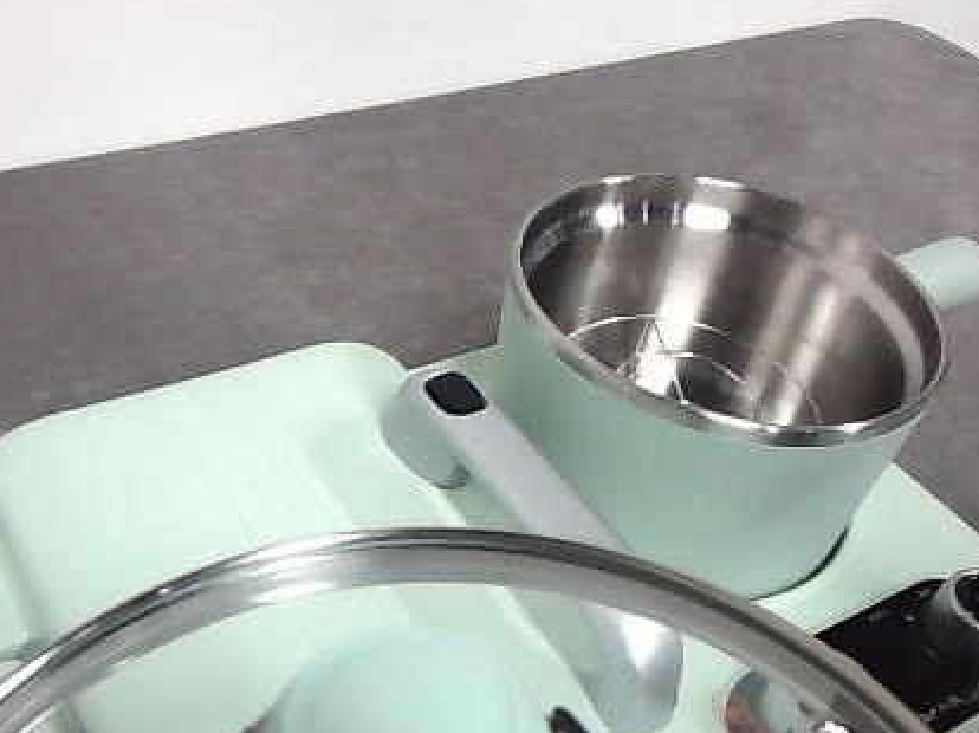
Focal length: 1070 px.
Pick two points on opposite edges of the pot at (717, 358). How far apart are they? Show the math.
True size ≈ 14.5 cm
Edges: (500, 330), (911, 430)
Apparent size = √((911 - 500)² + (430 - 330)²) = 423 px
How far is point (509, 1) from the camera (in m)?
0.761
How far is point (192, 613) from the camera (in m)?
0.193
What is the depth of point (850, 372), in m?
0.432
